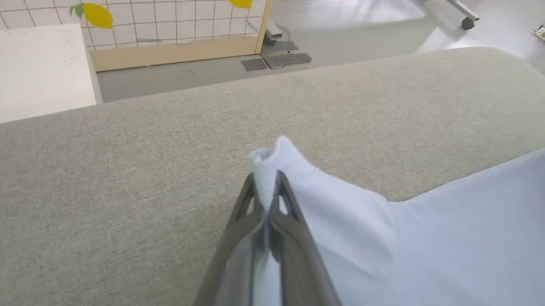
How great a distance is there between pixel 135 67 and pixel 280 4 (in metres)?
0.662

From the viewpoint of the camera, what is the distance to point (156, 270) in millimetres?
157

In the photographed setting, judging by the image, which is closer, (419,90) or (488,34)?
(419,90)

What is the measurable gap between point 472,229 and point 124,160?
28.6 cm

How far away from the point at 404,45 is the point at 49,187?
1334 millimetres

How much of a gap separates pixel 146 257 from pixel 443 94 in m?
0.369

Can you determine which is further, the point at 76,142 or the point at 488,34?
the point at 488,34

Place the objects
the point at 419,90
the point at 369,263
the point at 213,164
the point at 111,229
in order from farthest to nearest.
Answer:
the point at 419,90
the point at 213,164
the point at 369,263
the point at 111,229

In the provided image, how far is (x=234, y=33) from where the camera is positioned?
79.4 cm

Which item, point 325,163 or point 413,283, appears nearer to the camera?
point 413,283

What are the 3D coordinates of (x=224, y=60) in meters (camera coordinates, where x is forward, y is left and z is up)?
(0.854, 0.148, 0.287)

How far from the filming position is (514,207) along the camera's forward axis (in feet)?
0.858

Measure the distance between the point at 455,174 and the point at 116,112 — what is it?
30.9cm

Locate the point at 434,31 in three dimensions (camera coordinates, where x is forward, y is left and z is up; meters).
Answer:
(1.343, -0.763, 0.573)

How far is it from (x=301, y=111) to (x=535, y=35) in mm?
2253

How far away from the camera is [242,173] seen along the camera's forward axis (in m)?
0.210

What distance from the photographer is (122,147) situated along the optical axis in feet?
0.667

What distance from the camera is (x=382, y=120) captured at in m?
0.289

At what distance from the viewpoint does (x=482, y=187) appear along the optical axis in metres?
0.262

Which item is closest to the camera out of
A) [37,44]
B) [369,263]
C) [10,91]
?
[369,263]

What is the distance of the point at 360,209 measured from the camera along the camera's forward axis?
19.4cm

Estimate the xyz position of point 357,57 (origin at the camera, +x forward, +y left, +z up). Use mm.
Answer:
(1055, -316, 355)

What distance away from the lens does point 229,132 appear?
235 mm
